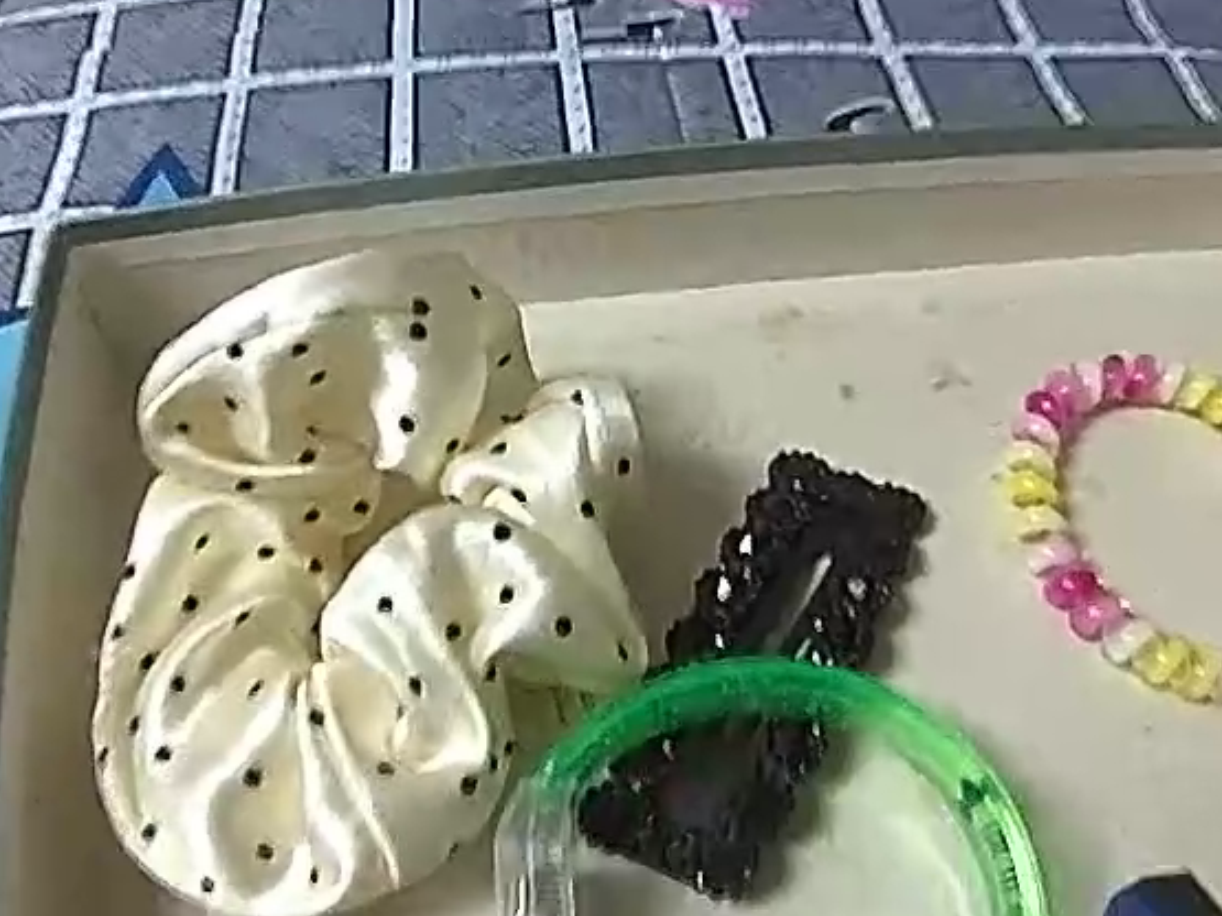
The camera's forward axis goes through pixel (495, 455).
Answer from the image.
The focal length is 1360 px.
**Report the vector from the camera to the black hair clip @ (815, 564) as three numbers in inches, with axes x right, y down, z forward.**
1.9, 0.5, 8.4

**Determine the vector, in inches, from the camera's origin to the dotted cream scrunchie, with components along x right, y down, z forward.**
-0.9, 0.4, 7.9

